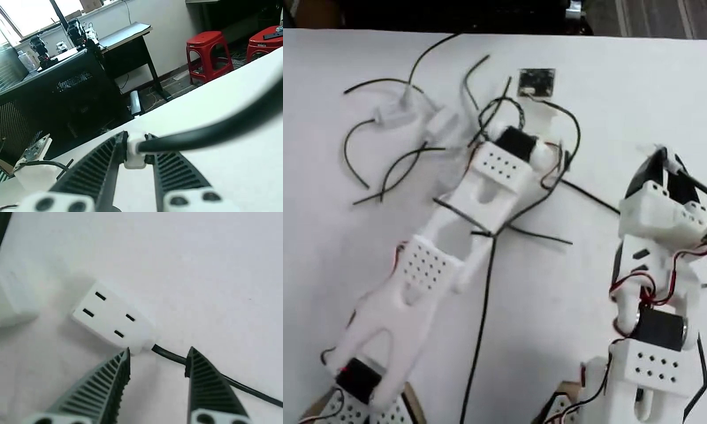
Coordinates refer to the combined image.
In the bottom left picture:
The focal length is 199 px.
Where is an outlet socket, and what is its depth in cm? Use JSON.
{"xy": [112, 318], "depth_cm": 13.2}
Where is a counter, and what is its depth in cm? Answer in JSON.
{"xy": [199, 265], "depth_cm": 16.0}
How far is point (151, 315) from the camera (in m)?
0.151
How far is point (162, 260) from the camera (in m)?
0.154
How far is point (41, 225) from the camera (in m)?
0.137
